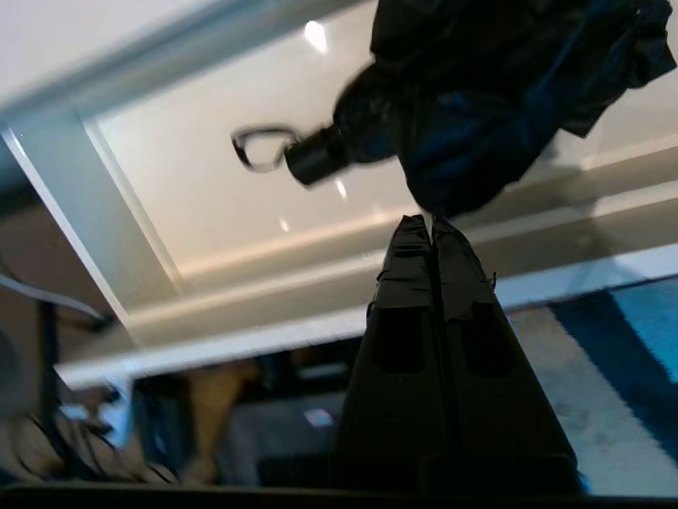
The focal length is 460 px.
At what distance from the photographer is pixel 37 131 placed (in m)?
0.407

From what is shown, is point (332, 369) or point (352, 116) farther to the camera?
point (332, 369)

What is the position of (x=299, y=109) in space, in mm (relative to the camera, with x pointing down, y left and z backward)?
(-120, 31, -379)

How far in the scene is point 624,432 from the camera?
73.1 cm

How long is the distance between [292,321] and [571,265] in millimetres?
178

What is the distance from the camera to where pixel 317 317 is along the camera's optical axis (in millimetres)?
299

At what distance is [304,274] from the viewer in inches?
14.62

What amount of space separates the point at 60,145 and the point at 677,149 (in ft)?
1.646

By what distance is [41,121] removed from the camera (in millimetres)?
409

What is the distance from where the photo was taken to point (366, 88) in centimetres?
29.5

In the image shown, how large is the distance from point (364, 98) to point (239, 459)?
539 mm

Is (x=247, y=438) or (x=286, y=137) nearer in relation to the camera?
(x=286, y=137)

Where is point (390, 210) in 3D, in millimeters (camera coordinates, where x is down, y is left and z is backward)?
(-38, -45, -394)

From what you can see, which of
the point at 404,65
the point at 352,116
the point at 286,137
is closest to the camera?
the point at 404,65

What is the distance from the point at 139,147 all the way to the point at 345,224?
0.206 m

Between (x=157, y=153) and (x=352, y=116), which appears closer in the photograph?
(x=352, y=116)

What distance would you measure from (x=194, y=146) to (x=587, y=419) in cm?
75.0

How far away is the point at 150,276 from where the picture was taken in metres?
0.476

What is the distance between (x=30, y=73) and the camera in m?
0.288

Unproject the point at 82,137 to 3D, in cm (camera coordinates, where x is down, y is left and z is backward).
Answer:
(-10.7, 23.3, -44.0)

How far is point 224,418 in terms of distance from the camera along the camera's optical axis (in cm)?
64.2

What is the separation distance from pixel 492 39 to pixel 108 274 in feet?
1.264

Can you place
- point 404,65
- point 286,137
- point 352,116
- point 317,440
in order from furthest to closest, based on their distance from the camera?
point 317,440 → point 286,137 → point 352,116 → point 404,65
